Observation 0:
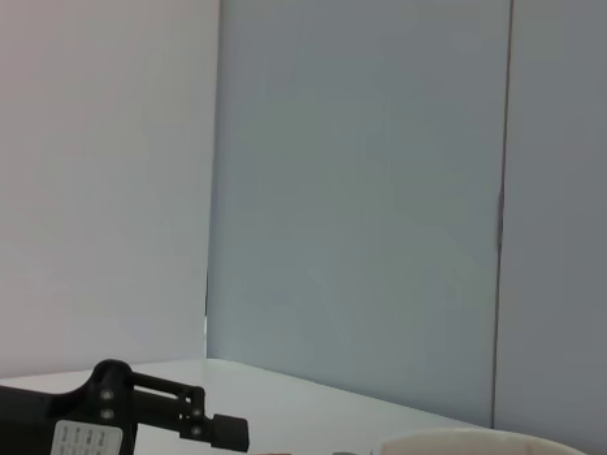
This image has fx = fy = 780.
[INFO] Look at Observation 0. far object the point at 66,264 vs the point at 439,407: point at 66,264
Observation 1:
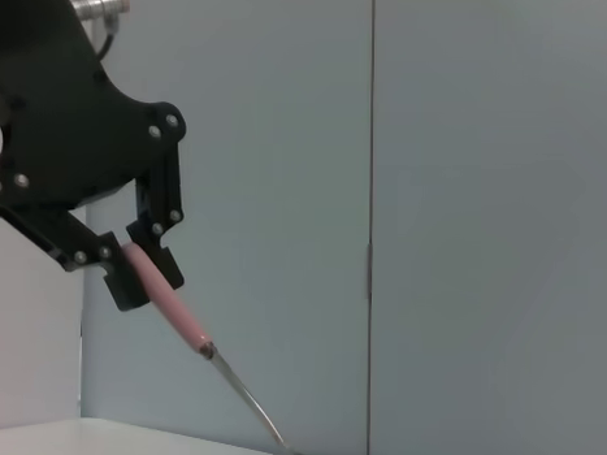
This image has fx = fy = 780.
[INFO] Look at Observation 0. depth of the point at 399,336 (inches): 29.4
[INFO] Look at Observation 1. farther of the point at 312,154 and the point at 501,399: point at 312,154
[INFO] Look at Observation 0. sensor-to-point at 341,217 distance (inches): 31.6
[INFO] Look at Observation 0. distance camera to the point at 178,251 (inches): 36.1
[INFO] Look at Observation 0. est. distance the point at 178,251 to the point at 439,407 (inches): 14.4
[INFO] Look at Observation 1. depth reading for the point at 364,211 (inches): 27.8
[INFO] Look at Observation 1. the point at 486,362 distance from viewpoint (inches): 24.6
